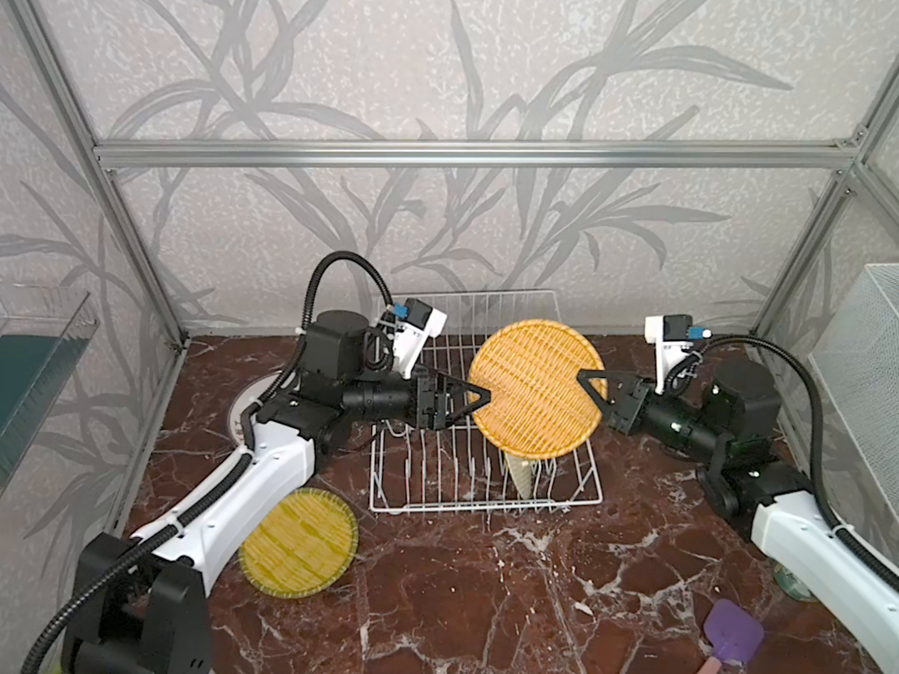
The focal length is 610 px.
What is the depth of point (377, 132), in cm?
96.0
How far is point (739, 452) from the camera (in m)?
0.632
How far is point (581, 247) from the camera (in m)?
1.138
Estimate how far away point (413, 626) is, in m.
0.869
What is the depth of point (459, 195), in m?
1.054
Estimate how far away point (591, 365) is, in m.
0.771
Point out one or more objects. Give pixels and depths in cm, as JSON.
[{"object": "purple pink spatula", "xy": [730, 633], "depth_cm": 85.6}]
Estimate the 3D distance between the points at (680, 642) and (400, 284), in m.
0.770
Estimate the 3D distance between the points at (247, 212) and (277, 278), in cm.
14.6
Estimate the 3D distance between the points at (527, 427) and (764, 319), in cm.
71.7
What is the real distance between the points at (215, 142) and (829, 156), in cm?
96.3
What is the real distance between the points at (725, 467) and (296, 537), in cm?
62.3
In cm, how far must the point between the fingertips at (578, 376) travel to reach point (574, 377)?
0.6
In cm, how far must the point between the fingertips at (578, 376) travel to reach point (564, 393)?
2.8
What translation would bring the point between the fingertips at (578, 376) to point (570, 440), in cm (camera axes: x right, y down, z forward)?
-1.1, 8.1, 0.0
